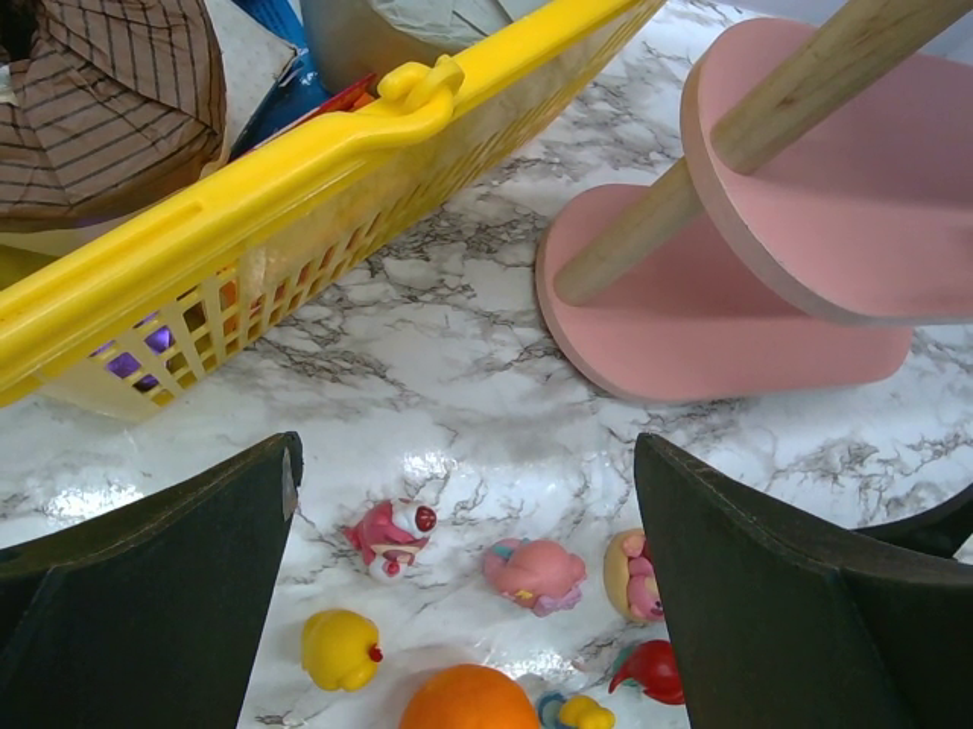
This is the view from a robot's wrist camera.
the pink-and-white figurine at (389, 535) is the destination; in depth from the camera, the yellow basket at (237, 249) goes farther
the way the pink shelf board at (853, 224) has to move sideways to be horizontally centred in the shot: left.
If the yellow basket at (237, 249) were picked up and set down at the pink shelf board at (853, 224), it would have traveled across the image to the right.
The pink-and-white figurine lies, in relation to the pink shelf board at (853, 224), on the left side of it in the image.
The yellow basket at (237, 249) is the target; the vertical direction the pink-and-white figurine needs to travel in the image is up.
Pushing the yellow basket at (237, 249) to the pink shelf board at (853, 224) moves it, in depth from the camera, farther
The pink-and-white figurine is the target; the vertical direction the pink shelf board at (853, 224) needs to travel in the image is down.
